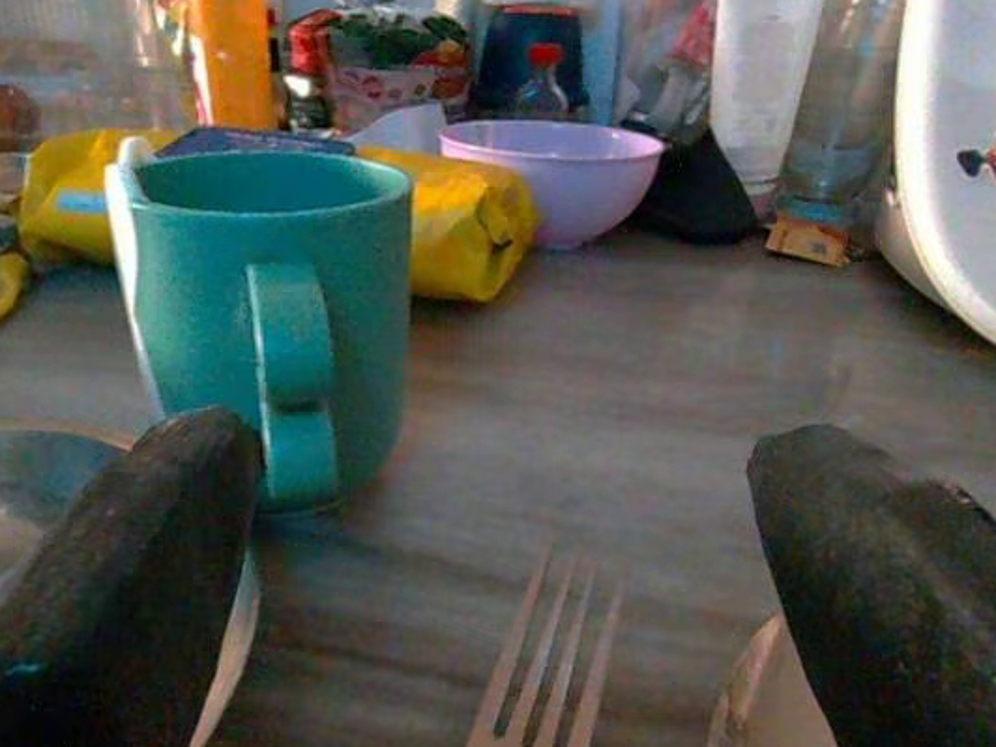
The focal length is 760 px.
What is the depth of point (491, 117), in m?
0.57
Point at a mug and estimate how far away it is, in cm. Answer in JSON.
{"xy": [264, 263], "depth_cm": 17.5}
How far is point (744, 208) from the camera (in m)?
0.52
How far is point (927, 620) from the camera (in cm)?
6.5
